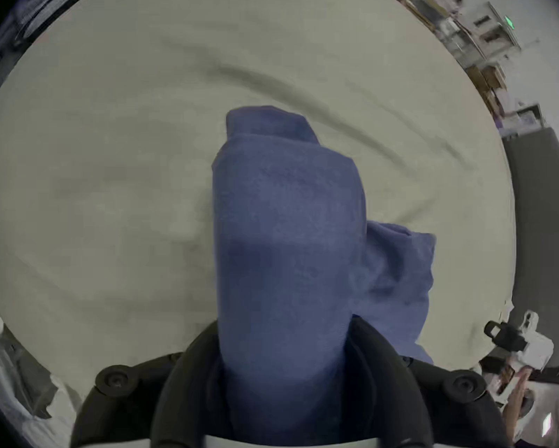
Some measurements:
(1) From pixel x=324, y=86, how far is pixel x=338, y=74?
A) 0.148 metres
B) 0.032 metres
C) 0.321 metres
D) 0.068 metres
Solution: B
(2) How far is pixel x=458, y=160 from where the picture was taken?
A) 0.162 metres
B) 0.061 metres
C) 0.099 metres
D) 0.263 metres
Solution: D
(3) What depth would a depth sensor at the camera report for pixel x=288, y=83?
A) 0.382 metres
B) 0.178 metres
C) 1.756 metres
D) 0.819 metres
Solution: B
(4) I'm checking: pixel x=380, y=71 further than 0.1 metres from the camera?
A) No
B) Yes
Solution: B
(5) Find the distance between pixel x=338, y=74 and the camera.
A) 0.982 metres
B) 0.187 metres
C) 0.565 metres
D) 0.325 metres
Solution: B
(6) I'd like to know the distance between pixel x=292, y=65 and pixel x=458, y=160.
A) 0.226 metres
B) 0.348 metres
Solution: B
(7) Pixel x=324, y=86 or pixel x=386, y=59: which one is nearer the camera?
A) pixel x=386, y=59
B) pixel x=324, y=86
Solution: B
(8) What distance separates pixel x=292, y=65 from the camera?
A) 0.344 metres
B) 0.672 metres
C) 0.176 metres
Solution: C
